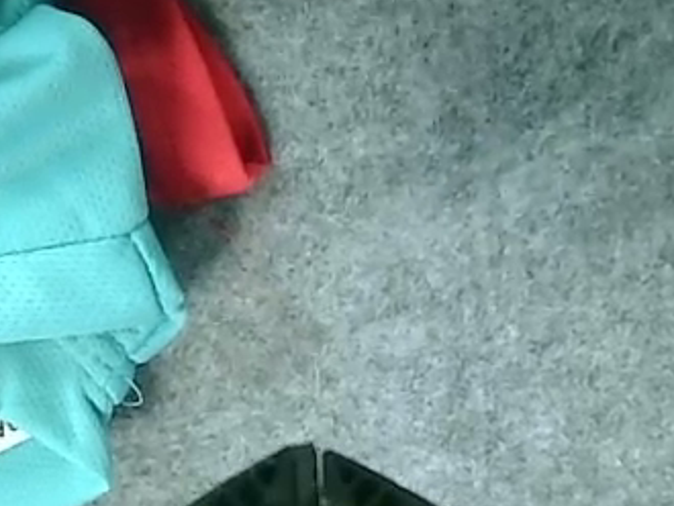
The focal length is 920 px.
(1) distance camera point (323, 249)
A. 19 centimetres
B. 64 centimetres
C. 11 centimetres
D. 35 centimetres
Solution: A. 19 centimetres
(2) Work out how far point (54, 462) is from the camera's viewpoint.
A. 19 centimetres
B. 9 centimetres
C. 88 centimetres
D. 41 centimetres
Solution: A. 19 centimetres
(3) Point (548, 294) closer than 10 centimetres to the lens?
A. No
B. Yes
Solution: A. No
